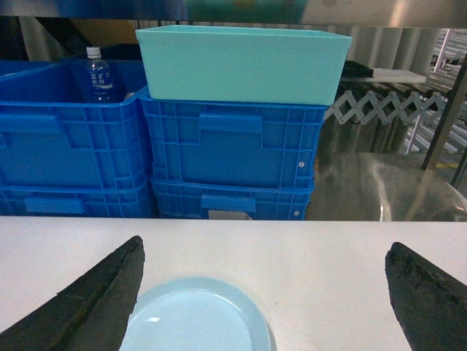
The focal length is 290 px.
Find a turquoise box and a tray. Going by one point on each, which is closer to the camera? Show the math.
Turquoise box: pixel (241, 61), depth ≈ 44.0 cm
Tray: pixel (195, 316), depth ≈ 36.5 cm
Compare the depths: 36.5 < 44.0
Answer: tray
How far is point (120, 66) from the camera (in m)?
0.807
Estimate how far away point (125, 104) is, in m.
0.458
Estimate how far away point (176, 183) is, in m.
0.552
